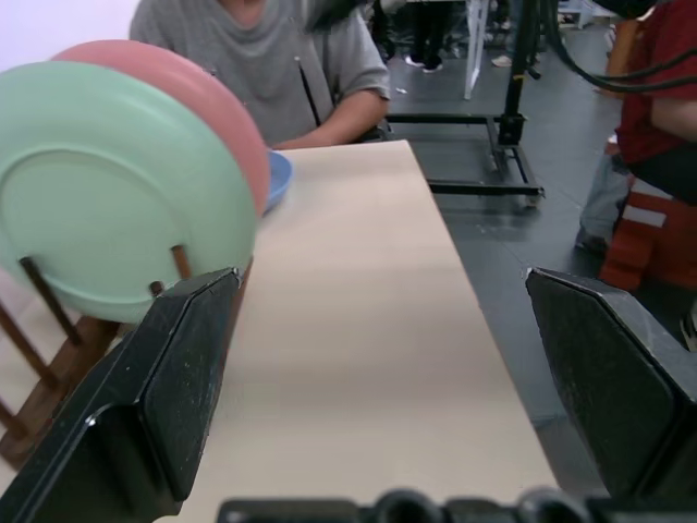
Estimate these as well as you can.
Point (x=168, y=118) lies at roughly 22.7 cm from the camera.
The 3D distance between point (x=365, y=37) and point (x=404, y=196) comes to 59.8 cm.
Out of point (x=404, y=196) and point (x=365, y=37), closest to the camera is point (x=404, y=196).
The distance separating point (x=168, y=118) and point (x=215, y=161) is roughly 3.3 cm.
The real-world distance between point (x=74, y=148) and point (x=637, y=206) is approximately 138.3 cm.
